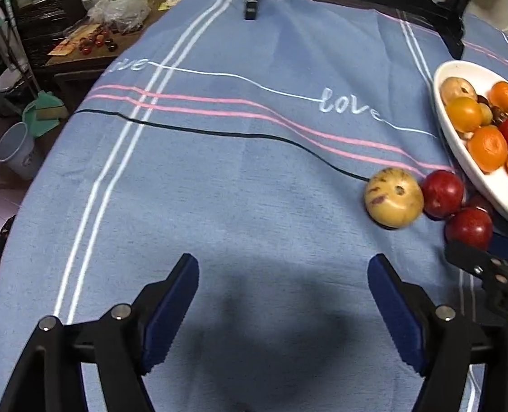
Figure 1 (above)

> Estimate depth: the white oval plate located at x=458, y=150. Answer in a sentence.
The distance between the lens and the white oval plate located at x=458, y=150 is 190 millimetres.
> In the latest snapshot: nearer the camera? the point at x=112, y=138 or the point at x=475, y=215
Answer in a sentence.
From the camera's viewpoint, the closer of the point at x=112, y=138 and the point at x=475, y=215 is the point at x=475, y=215.
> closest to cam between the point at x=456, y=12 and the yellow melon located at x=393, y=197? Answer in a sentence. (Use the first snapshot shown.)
Looking at the point at x=456, y=12 and the yellow melon located at x=393, y=197, what sits nearer the lens is the yellow melon located at x=393, y=197.
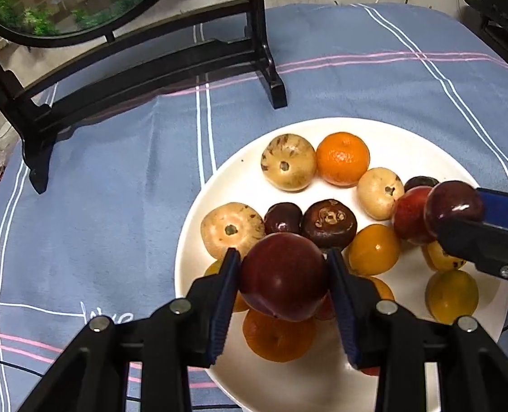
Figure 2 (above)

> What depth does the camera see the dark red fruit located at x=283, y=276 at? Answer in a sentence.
The dark red fruit located at x=283, y=276 has a depth from the camera of 102 millimetres.
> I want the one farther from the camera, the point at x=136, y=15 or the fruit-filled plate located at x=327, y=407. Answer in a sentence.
Of the point at x=136, y=15 and the fruit-filled plate located at x=327, y=407, the one with the larger depth is the point at x=136, y=15.
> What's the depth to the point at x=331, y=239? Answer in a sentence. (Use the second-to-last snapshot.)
Seen from the camera, the point at x=331, y=239 lies at a depth of 185 millimetres.
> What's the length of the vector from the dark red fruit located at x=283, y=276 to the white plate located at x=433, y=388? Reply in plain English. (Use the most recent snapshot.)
Straight-line distance, the dark red fruit located at x=283, y=276 to the white plate located at x=433, y=388: 148 millimetres.
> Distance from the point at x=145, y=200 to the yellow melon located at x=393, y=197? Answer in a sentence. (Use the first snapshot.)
The yellow melon located at x=393, y=197 and the point at x=145, y=200 sit about 179 millimetres from each other.
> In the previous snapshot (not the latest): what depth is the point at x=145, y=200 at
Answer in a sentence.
The estimated depth of the point at x=145, y=200 from the camera is 198 millimetres.
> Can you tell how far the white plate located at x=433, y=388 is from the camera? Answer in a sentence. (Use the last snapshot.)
The depth of the white plate located at x=433, y=388 is 127 millimetres.
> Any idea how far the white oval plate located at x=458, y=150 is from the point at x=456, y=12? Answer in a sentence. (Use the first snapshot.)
The distance from the white oval plate located at x=458, y=150 to the point at x=456, y=12 is 324 millimetres.
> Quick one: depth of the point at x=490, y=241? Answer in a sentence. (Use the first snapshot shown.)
The range from the camera to the point at x=490, y=241 is 174 millimetres.
